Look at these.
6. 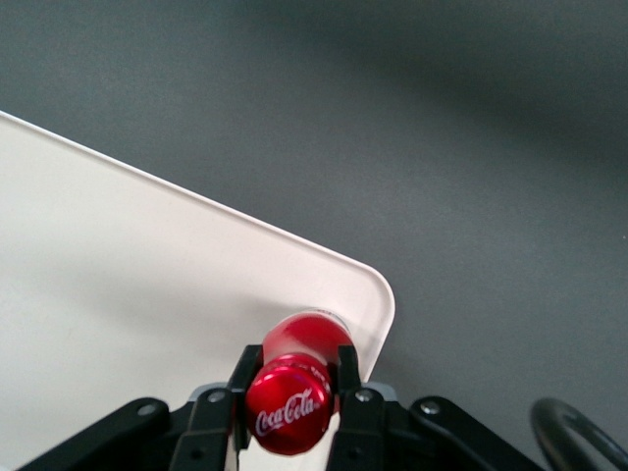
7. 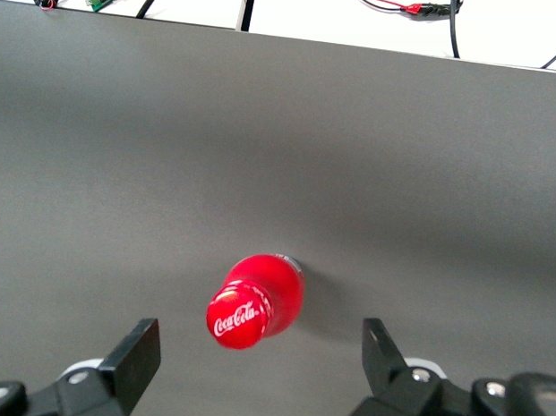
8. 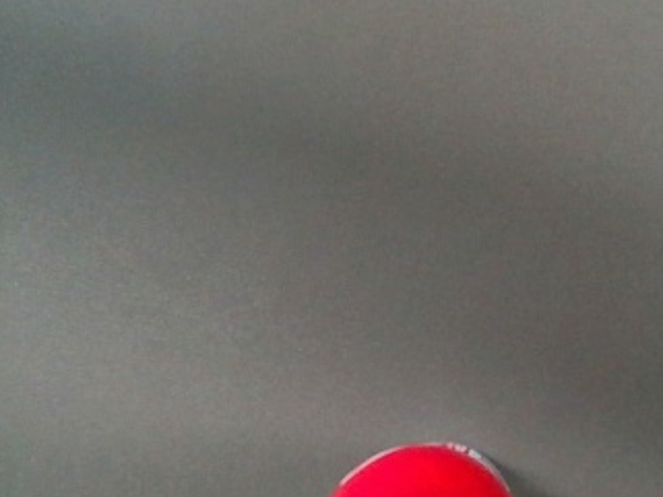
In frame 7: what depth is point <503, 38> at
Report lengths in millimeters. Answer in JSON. {"result_mm": 345}
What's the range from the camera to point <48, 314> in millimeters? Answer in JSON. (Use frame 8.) {"result_mm": 328}
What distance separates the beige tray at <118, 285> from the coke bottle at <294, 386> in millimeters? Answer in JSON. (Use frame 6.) {"result_mm": 237}
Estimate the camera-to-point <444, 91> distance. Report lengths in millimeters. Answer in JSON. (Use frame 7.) {"result_mm": 336}
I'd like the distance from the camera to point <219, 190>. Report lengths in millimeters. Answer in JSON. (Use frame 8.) {"result_mm": 327}
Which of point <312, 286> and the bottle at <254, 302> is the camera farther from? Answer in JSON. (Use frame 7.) {"result": "point <312, 286>"}
